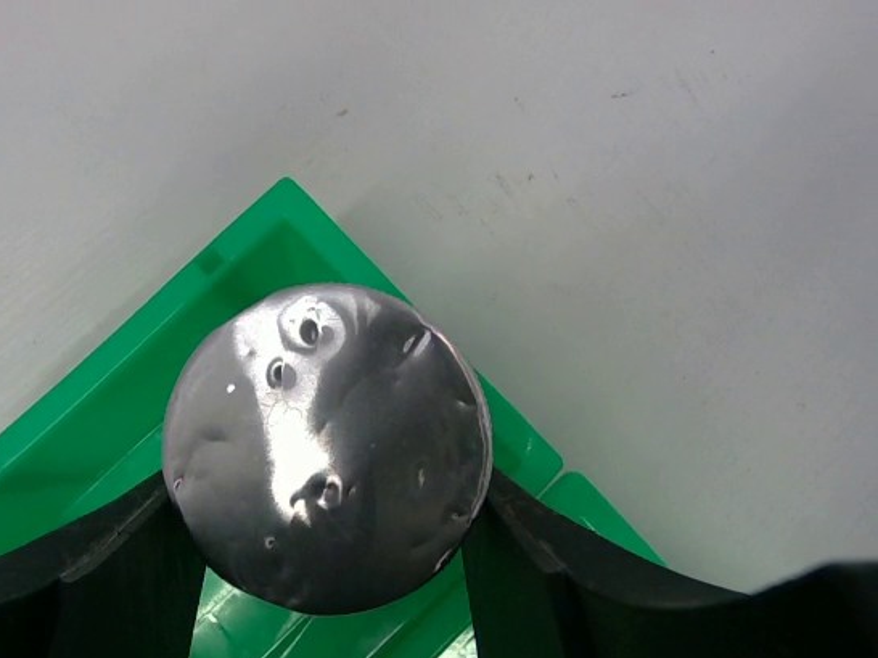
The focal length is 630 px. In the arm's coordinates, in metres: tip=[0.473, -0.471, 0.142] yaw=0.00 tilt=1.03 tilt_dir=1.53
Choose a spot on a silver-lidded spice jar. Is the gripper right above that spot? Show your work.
Silver-lidded spice jar: pixel (328, 448)
Going straight down, the gripper lands at: (337, 467)
Offset right in the image ≈ -0.003 m
Offset up in the image ≈ 0.002 m
Image right, in the arm's axes = (cos(yaw), sin(yaw)) = (cos(0.00), sin(0.00)) = (1.000, 0.000)
Image up, in the arm's axes = (-sin(yaw), cos(yaw)) = (0.000, 1.000)
Move = offset right * image right + offset up * image up = -0.003 * (1.000, 0.000) + 0.002 * (0.000, 1.000) = (-0.003, 0.002) m
Target = tip + move = (0.473, -0.471) + (-0.003, 0.002) = (0.470, -0.469) m
Length of the move = sqrt((-0.003)^2 + 0.002^2) = 0.004 m
Lined up (within 0.02 m)? 0.004 < 0.02, so yes
